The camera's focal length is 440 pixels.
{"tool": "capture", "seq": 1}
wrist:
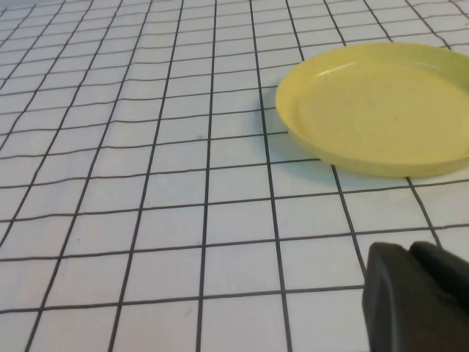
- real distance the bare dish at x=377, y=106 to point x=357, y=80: 4.9 cm.
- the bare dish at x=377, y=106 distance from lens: 38.6 cm.
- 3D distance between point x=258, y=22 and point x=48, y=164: 32.2 cm.
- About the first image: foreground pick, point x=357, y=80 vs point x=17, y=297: Point x=17, y=297.
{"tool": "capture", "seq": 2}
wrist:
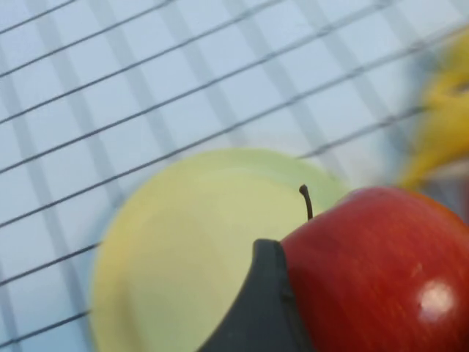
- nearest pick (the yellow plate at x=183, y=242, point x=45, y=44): The yellow plate at x=183, y=242.
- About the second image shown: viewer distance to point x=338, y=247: 10.1 cm.
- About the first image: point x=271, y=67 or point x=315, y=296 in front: Point x=315, y=296.
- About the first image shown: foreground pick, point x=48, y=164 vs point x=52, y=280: Point x=52, y=280.
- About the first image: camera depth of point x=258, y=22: 56.6 cm.
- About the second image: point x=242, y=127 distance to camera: 31.6 cm.
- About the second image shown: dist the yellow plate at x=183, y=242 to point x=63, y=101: 15.3 cm.
